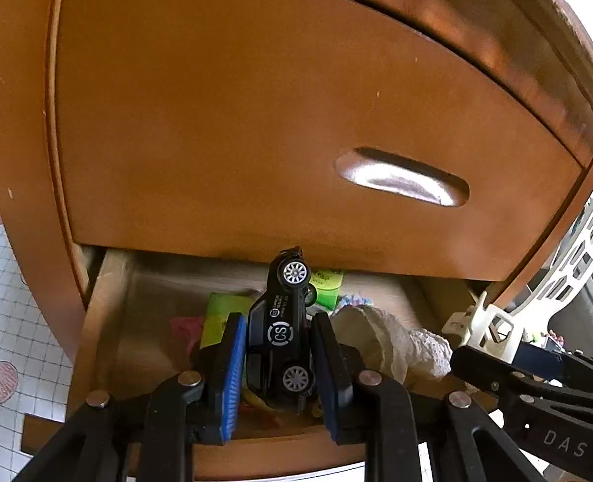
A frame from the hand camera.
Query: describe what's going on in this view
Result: A black two-jaw gripper is holding a dark toy vehicle on its end in front of a brown wooden cabinet. Behind and below it is a drawer with some green, pink and pale crumpled items inside. Part of another black arm and some white plastic pieces show on the right.
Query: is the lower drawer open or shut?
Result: Open
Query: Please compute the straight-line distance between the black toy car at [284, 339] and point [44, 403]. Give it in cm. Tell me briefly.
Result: 38.1 centimetres
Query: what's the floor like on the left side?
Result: White with a grid of small tiles
